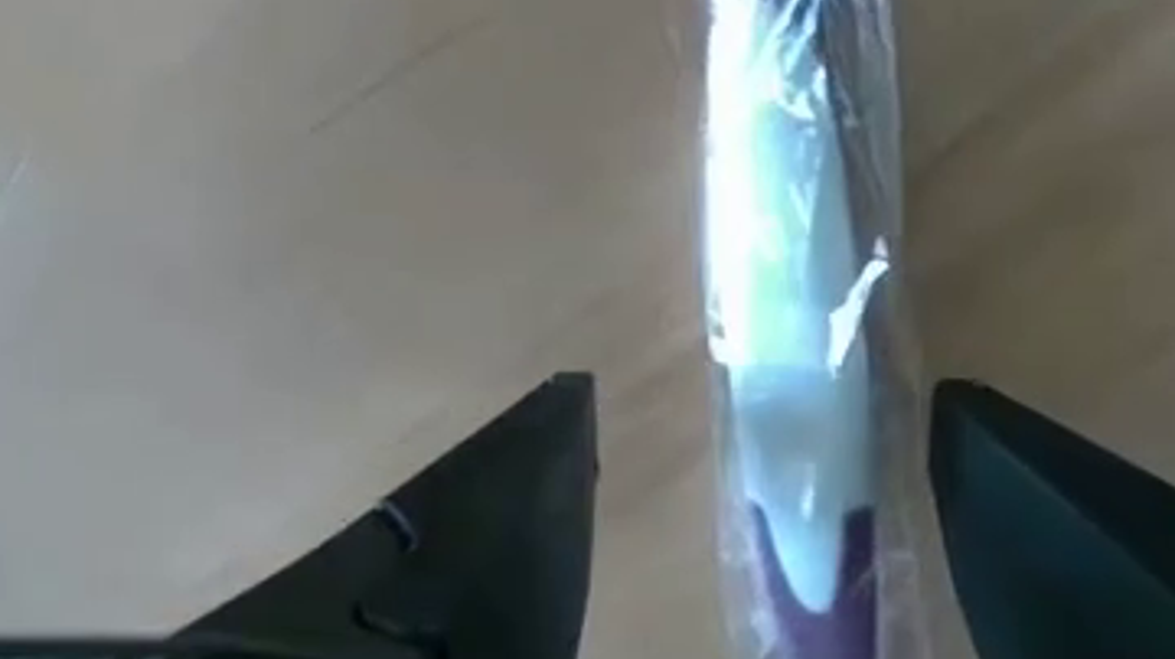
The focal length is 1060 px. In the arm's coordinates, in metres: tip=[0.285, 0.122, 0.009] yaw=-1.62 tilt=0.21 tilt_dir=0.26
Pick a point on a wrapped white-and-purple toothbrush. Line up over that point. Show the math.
Wrapped white-and-purple toothbrush: at (781, 314)
Spot straight below the gripper: (764, 441)
Error right in the picture ~ 0.001 m
Error up in the picture ~ 0.015 m
Picture right, in the arm's axes = (cos(yaw), sin(yaw)) = (cos(-1.62), sin(-1.62)) = (-0.049, -0.999)
Picture up, in the arm's axes = (-sin(yaw), cos(yaw)) = (0.999, -0.049)
Move = error right * picture right + error up * picture up = 0.001 * (-0.049, -0.999) + 0.015 * (0.999, -0.049) = (0.015, -0.002) m
Goal = tip + move = (0.285, 0.122) + (0.015, -0.002) = (0.300, 0.120) m
Distance to move = sqrt(0.015**2 + (-0.002)**2) = 0.015 m
Lined up before moving (within 0.02 m)? 0.015 < 0.02, so yes
